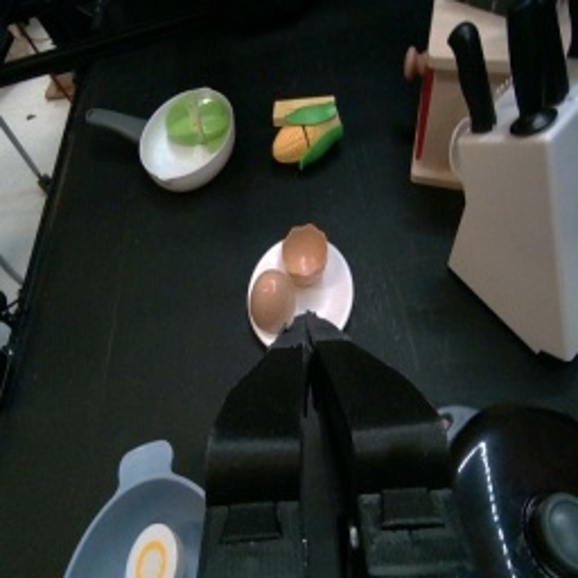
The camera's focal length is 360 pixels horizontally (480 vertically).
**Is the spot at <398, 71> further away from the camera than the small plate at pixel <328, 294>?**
yes

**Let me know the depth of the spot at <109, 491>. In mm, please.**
291 millimeters

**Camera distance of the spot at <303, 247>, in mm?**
336 millimeters

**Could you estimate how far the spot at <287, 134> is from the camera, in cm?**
41.0 centimeters

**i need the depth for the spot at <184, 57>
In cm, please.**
56.9 centimeters

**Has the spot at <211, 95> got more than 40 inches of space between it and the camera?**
no

